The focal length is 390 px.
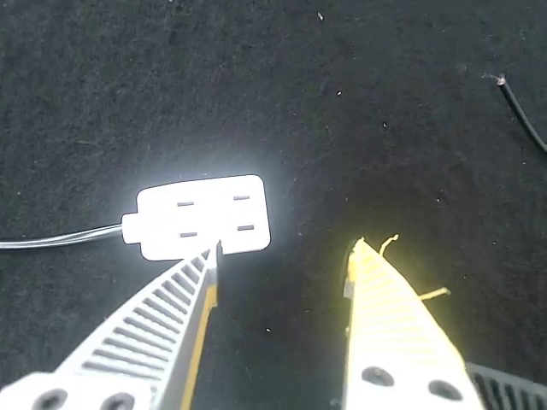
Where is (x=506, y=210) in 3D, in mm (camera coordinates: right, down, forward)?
(125, 6, 200)

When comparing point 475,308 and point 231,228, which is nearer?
point 231,228

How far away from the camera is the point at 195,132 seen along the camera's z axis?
18.3 cm

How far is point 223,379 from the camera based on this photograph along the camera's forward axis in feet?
0.53

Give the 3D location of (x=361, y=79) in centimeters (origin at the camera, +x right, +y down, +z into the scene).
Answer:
(5.1, -6.2, 20.3)

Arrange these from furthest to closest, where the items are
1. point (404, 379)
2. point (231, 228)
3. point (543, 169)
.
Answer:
point (543, 169) > point (231, 228) > point (404, 379)

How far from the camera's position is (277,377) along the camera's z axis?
16.6cm

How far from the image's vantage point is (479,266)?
19.1cm

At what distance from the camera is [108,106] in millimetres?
179

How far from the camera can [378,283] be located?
0.345ft

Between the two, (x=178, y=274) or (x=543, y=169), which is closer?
(x=178, y=274)

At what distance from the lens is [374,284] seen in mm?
105

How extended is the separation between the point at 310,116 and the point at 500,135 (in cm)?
10.5

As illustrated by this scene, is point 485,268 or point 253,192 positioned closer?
point 253,192

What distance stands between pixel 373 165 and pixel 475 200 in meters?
0.06

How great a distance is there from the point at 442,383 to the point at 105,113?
0.17 m

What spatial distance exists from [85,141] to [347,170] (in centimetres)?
12.2

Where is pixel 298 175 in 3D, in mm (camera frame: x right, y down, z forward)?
(17, -11, 186)

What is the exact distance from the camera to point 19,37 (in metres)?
0.18

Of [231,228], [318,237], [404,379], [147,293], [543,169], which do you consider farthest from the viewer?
[543,169]

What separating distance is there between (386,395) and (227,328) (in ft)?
0.34

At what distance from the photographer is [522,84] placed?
0.22 meters

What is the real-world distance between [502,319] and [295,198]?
0.12 m
